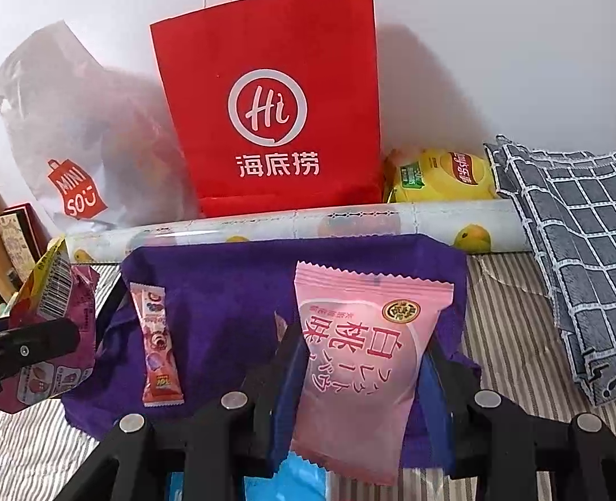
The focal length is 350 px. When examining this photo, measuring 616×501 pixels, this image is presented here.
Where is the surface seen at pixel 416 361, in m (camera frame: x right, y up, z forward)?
(0.033, -0.034, 0.100)

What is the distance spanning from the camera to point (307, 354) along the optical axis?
10.9 centimetres

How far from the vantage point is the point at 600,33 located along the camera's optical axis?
0.282 meters

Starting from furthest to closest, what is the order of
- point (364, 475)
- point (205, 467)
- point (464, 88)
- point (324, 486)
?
point (464, 88) → point (324, 486) → point (364, 475) → point (205, 467)

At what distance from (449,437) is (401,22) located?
1.451 feet

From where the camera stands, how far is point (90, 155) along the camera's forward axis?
346 millimetres

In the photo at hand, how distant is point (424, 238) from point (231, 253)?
0.200 metres

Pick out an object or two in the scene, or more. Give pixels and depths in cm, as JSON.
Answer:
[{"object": "purple cloth", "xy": [228, 282], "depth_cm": 36.6}, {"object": "patterned roll", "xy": [308, 223], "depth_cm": 35.5}, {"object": "yellow chip bag", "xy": [438, 177], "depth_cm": 39.4}, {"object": "slim pink stick packet", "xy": [158, 344], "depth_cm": 28.5}, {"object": "white plastic bag", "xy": [69, 146], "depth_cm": 33.5}, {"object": "red paper bag", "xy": [274, 106], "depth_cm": 32.8}]

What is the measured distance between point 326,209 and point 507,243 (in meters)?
0.199

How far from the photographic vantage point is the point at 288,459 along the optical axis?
0.558 ft

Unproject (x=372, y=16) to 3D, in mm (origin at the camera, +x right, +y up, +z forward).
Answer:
(48, 200, 246)

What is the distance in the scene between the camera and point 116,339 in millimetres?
312

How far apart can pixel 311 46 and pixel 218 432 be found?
12.15 inches

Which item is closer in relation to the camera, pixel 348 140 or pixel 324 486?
pixel 324 486

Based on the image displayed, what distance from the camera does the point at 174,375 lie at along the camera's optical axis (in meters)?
0.274

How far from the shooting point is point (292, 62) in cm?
29.4

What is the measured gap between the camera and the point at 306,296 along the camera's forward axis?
0.116m

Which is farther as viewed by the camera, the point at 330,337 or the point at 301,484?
the point at 301,484
